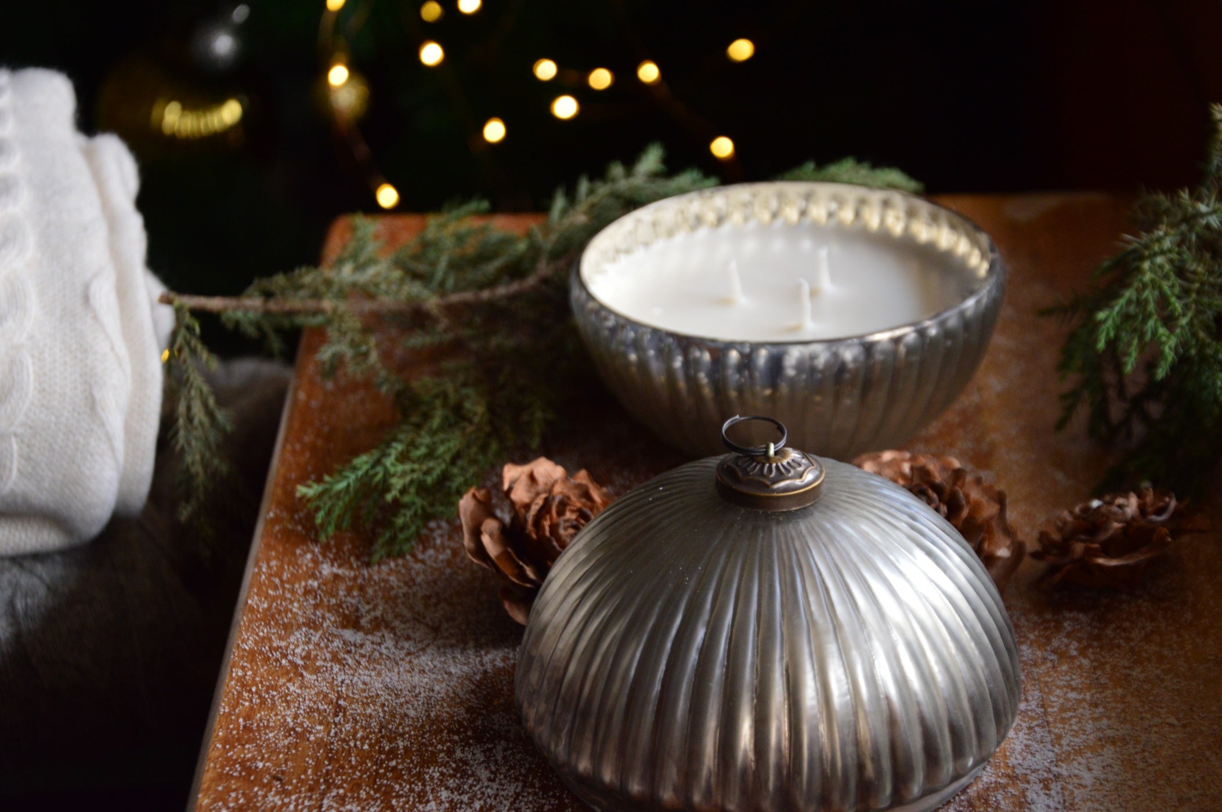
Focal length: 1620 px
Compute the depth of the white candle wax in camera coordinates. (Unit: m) 0.585 metres.
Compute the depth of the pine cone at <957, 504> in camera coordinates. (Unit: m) 0.493 metres.
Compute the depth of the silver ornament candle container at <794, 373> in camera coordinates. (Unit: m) 0.504 metres.
